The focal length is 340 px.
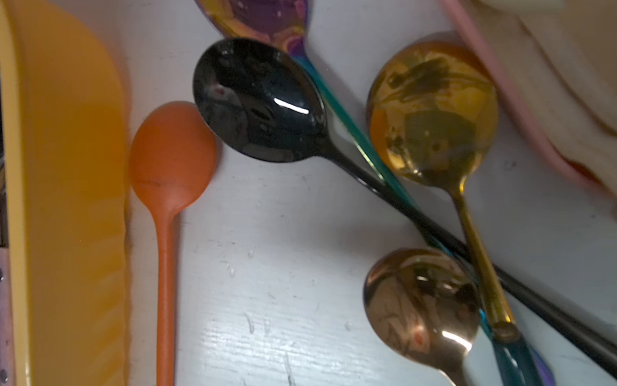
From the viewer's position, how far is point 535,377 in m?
0.12

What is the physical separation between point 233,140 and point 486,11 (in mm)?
96

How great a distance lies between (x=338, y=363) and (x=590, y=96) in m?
0.12

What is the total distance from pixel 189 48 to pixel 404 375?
15.7 cm

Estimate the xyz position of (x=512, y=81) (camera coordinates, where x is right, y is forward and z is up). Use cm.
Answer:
(6.4, 12.2, 3.3)

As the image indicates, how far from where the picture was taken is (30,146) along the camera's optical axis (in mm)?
80

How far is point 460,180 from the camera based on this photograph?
4.74 inches

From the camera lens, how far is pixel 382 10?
134 millimetres

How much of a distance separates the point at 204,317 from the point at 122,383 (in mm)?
53

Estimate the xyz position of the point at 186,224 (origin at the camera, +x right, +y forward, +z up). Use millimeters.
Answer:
(-57, 148, -14)

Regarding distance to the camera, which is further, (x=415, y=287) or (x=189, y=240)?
(x=189, y=240)

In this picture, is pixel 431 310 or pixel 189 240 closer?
pixel 431 310

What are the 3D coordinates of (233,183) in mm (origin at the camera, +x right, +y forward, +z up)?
(-34, 145, 4)

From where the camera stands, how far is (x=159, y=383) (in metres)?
0.15

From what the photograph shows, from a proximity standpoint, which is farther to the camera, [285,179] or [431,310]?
[285,179]

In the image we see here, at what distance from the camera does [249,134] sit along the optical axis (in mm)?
124

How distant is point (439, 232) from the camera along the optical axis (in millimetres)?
132

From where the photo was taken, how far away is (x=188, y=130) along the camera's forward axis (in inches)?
5.41

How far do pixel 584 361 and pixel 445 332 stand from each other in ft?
0.18

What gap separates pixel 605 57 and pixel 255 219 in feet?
0.41

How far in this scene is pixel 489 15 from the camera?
0.13 metres
